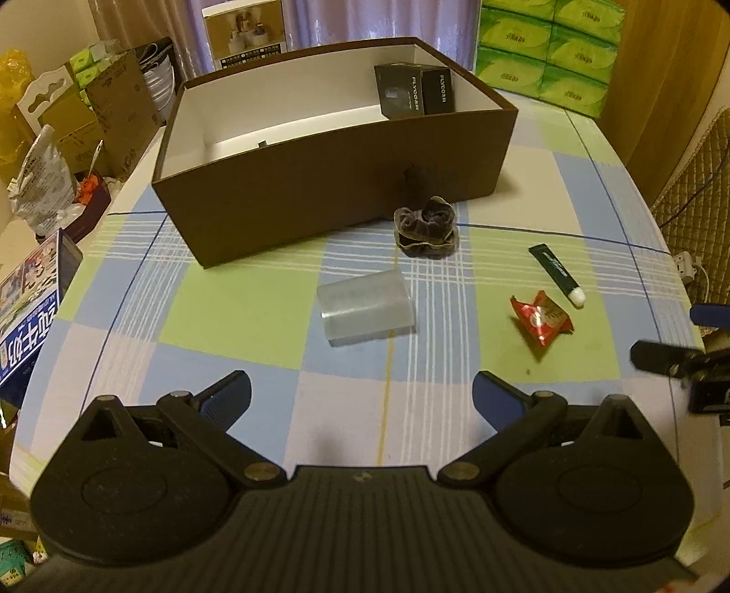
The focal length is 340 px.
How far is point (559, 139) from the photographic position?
445mm

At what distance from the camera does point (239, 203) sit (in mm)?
274

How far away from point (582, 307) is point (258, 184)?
324 mm

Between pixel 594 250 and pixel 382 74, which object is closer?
pixel 594 250

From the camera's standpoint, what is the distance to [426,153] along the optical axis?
0.955 ft

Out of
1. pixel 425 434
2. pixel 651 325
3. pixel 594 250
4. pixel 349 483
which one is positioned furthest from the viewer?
pixel 594 250

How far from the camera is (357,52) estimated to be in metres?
0.395

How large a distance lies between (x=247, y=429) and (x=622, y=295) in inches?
15.38

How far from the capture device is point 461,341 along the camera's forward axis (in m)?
0.277

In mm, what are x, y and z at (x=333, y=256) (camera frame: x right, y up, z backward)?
(-28, 34, -332)

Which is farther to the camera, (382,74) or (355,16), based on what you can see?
(355,16)

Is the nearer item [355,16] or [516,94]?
[516,94]

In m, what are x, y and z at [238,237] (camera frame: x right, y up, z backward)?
(-0.118, 0.052, -0.308)

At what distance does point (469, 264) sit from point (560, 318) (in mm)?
106

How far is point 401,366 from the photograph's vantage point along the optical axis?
0.267m

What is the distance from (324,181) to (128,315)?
245mm

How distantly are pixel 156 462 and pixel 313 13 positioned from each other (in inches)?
62.45

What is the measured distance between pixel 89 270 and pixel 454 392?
443 mm

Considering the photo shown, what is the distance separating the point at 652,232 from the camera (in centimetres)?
34.0

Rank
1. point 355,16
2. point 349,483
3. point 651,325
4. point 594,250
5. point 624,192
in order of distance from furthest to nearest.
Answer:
point 355,16 → point 624,192 → point 594,250 → point 651,325 → point 349,483

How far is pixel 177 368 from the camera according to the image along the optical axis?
26.7 centimetres

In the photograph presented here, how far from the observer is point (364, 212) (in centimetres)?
33.5

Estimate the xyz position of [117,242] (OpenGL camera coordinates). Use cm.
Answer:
(-31.9, 6.4, -35.6)
